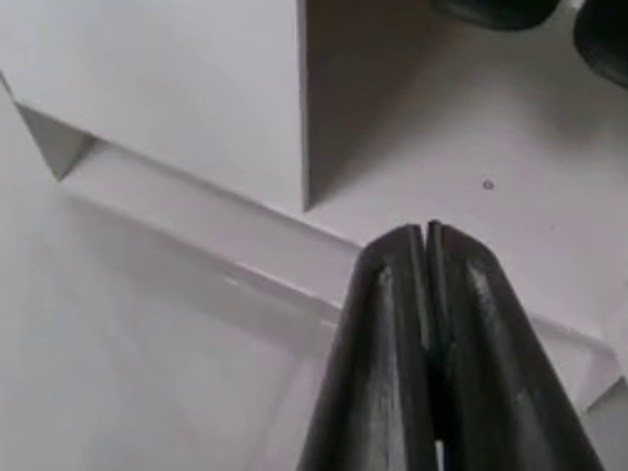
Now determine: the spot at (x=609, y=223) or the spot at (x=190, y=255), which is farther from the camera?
the spot at (x=190, y=255)
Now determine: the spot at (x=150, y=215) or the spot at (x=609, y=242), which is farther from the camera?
the spot at (x=150, y=215)
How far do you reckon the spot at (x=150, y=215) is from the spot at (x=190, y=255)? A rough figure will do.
around 0.06 m
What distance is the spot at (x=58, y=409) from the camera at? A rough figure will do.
around 0.78 m
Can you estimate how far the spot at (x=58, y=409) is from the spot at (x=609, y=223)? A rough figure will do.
around 0.53 m
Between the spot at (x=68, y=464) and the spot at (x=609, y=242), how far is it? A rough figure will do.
around 0.52 m
